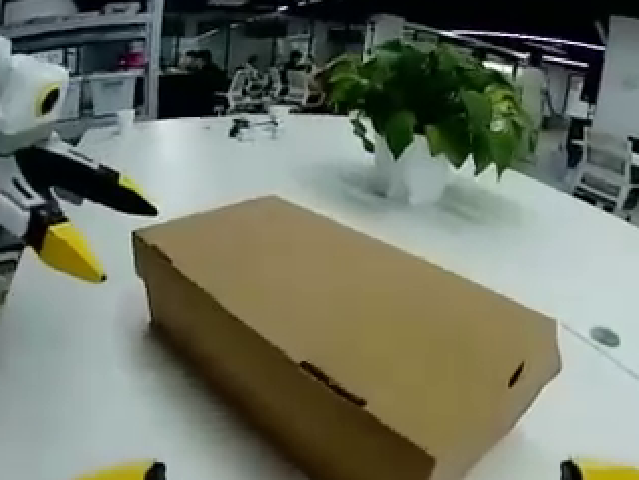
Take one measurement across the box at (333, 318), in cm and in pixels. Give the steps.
True size: about 16.2 cm
Edge pixels: (245, 414), (397, 250)
Size in the image = sqrt((397 - 245)^2 + (414 - 250)^2) = 224 px
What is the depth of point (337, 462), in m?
0.212
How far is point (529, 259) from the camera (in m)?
0.588
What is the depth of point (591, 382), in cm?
34.8
